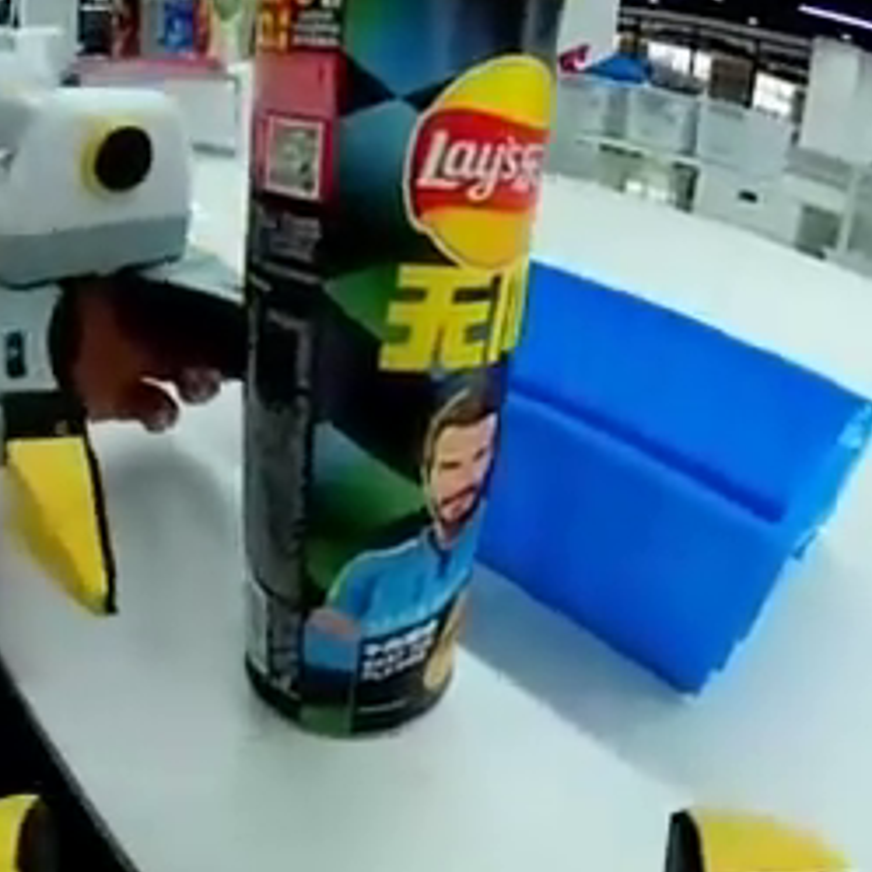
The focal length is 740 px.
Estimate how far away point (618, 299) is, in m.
0.369
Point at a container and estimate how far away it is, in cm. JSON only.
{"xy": [407, 29], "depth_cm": 11.7}
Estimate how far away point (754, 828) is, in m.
0.088
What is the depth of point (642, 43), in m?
5.499
